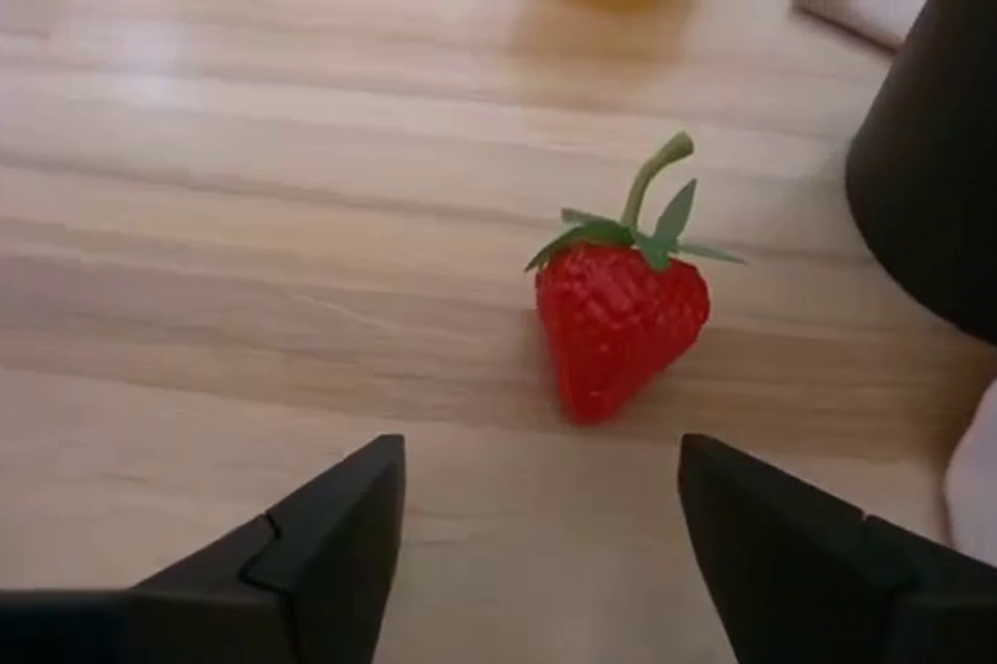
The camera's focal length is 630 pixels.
Q1. which way to nudge the arm for the strawberry seen at [619, 331], left or right
A1. Should be right.

Q2. So how far away from us is the strawberry seen at [619, 331] in this picture? Roughly is fine.
A2. It's roughly 4 inches from the lens.

